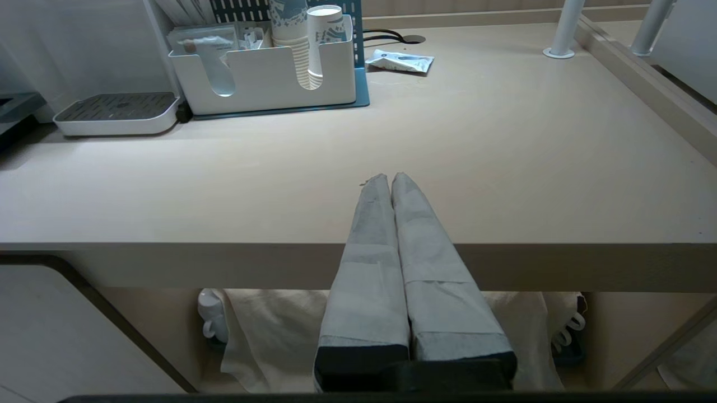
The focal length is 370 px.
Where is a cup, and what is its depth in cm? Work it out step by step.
Position in the image: (327, 32)
Opposite edges: (308, 40), (346, 38)
Size in pixels = √((346 − 308)² + (40 − 38)²) = 38 px
Actual size ≈ 5.9 cm
Distance from the camera = focal length × actual size / size in pixels = 370 × 5.9 / 38 = 57.4 cm
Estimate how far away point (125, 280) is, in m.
0.486
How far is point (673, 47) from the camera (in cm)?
61.6
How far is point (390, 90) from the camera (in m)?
0.662
